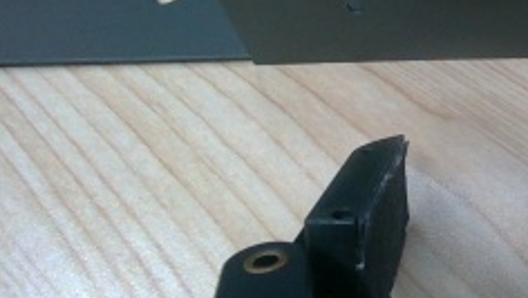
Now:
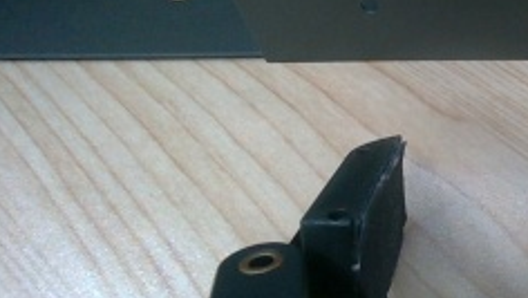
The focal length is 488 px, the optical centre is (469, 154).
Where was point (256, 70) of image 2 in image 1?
[244, 72]
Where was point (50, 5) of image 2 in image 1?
[36, 9]
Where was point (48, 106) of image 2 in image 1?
[35, 111]
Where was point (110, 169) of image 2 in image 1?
[99, 172]
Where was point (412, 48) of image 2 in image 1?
[401, 48]
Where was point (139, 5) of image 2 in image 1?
[127, 8]
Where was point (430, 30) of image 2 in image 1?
[418, 29]
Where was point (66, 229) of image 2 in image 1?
[54, 234]
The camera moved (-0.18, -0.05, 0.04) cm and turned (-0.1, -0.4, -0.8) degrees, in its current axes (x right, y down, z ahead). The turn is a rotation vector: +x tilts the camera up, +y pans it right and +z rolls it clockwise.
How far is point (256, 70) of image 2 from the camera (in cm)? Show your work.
Same point in image 1: (244, 72)
Lens distortion: small
Without the rotation = (244, 72) rotated by (0.1, 0.4, 0.8) degrees = (249, 68)
Disparity in x = 249 - 256 = -7 px, too small to triangulate
Estimated depth: about 13.3 cm
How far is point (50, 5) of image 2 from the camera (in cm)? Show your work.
Same point in image 1: (36, 9)
Lens distortion: small
Without the rotation = (36, 9) rotated by (0.1, 0.4, 0.8) degrees = (44, 3)
Disparity in x = 44 - 50 = -6 px, too small to triangulate
Estimated depth: about 14.4 cm
